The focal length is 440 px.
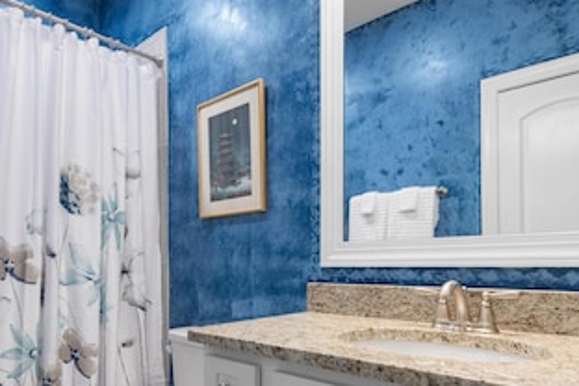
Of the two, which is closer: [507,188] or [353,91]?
[507,188]

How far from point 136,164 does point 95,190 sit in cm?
25

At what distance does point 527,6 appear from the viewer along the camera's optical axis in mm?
1211

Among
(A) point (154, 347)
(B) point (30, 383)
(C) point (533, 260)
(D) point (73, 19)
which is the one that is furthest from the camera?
(D) point (73, 19)

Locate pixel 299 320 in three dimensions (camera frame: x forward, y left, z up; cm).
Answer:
(125, -2, -38)

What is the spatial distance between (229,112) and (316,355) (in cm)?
126

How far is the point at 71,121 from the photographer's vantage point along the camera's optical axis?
180cm

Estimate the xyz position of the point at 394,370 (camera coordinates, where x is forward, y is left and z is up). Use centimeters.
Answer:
(69, -16, -29)

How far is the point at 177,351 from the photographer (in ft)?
5.56

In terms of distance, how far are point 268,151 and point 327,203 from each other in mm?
360

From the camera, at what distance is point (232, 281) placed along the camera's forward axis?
1.76m

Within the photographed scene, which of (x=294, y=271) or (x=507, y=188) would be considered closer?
(x=507, y=188)

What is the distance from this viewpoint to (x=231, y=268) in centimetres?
178

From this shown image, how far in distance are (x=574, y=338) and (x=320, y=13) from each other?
1.20 metres

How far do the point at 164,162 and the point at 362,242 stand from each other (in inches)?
47.3

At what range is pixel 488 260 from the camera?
1158mm

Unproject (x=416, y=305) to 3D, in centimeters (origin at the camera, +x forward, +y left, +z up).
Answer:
(122, -34, -32)

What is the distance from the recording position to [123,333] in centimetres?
183

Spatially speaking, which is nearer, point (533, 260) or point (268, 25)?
point (533, 260)

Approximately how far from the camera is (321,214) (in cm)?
147

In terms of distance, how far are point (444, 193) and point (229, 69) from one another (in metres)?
1.05

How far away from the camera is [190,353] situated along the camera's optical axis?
1.64 metres

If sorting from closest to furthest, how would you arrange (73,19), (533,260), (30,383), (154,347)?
(533,260), (30,383), (154,347), (73,19)
